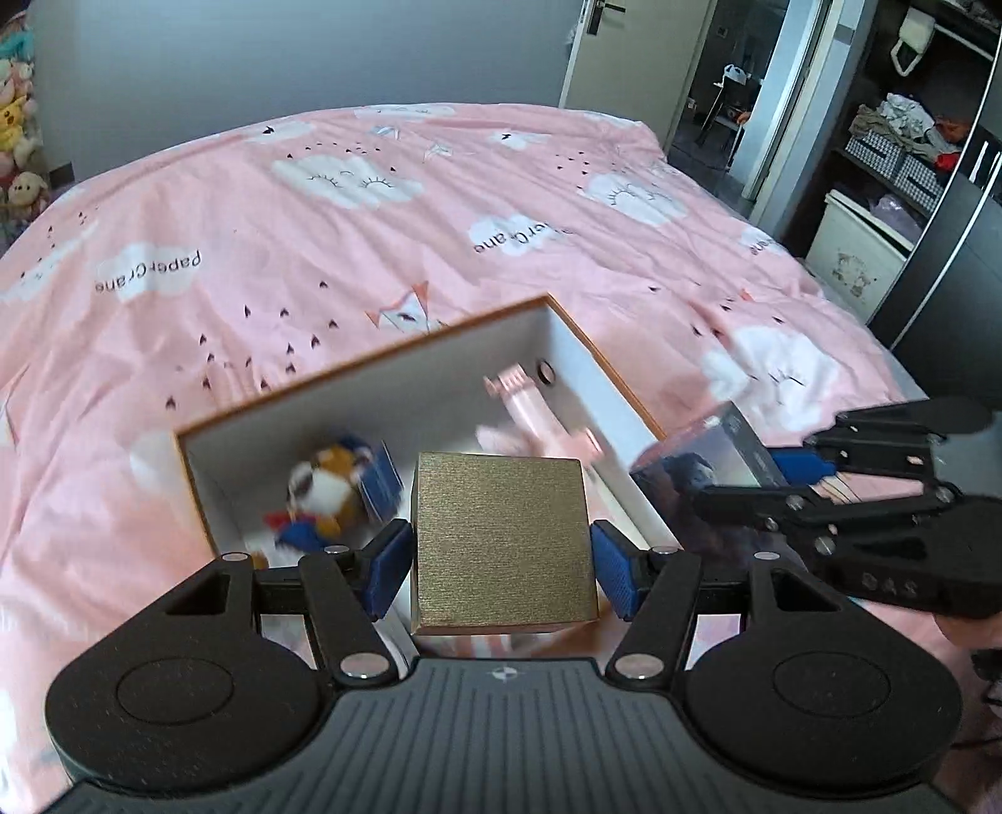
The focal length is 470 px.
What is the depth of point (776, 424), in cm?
43.8
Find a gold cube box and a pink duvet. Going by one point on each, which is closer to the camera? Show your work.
Gold cube box: pixel (502, 561), depth ~ 13.0 cm
Pink duvet: pixel (210, 272), depth ~ 49.5 cm
Depths: 13.0 < 49.5
Closer to the camera: gold cube box
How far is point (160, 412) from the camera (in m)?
0.309
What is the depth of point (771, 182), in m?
1.731
